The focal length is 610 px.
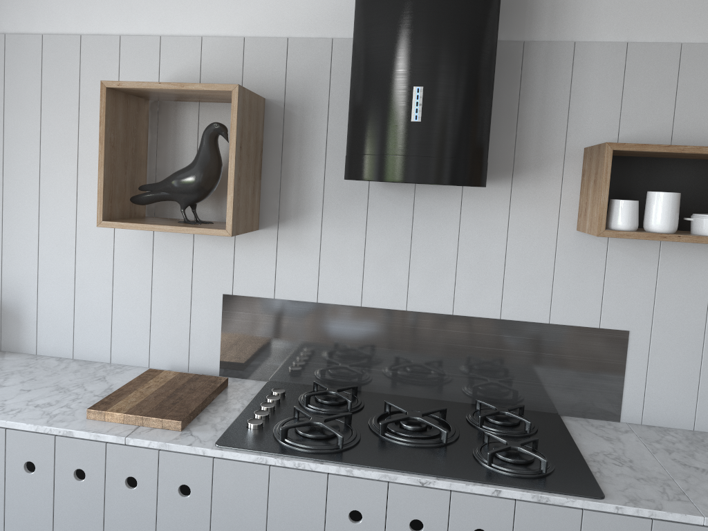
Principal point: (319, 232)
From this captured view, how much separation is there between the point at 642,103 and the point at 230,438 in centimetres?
158

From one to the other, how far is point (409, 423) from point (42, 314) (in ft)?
4.69

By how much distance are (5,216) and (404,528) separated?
70.3 inches

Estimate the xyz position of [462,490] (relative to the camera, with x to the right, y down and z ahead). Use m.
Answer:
(0.35, 0.63, 1.49)

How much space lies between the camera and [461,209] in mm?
2000

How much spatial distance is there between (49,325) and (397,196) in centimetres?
139

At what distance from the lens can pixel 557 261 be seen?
6.42 ft

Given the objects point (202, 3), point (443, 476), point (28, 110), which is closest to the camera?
point (443, 476)

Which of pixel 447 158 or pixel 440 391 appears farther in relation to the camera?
pixel 440 391

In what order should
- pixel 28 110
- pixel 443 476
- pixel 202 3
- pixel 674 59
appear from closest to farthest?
pixel 443 476, pixel 674 59, pixel 202 3, pixel 28 110

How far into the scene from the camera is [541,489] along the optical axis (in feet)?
4.84

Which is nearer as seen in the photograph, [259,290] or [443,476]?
[443,476]

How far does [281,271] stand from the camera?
2.12 m

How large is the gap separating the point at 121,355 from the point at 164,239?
47 centimetres

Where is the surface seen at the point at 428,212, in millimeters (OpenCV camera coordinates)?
(362, -67, 2018)

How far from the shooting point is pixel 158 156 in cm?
217

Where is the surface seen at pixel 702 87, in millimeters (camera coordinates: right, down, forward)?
(1156, -439, 1845)

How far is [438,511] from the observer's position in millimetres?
1506

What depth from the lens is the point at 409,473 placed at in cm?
153

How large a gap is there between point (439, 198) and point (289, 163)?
52 cm

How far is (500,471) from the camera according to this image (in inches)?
60.9

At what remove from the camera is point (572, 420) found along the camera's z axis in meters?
1.95

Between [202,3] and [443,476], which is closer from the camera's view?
[443,476]
